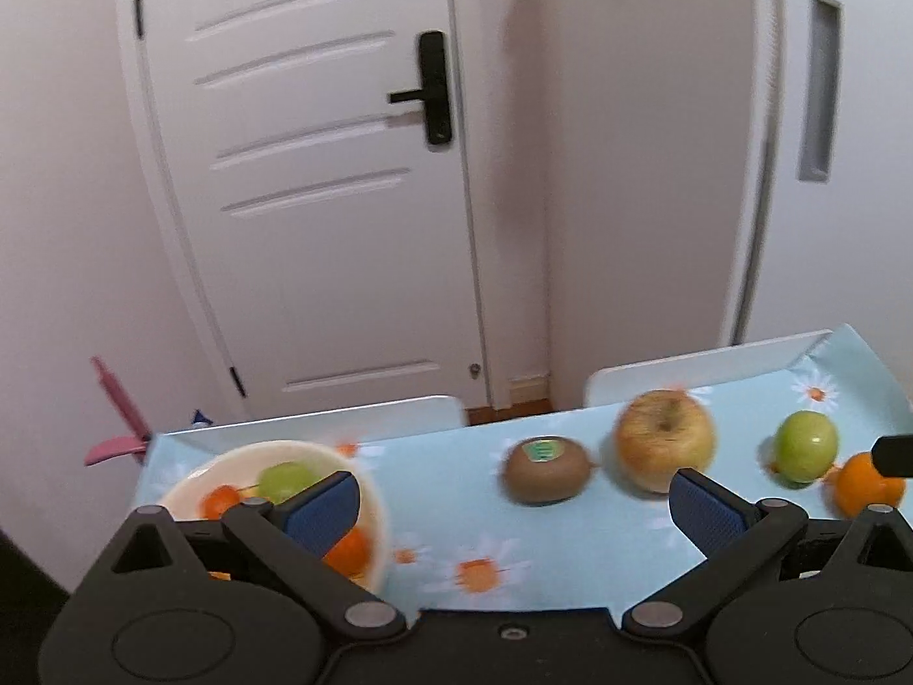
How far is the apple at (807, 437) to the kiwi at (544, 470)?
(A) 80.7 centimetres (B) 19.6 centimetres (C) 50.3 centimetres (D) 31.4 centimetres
B
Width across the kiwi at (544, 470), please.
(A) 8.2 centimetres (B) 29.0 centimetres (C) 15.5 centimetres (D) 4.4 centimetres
D
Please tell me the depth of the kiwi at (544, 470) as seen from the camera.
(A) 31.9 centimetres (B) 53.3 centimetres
A
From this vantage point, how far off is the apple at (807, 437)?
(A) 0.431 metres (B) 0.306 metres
B
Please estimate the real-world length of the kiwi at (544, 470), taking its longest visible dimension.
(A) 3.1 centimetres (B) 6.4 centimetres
B
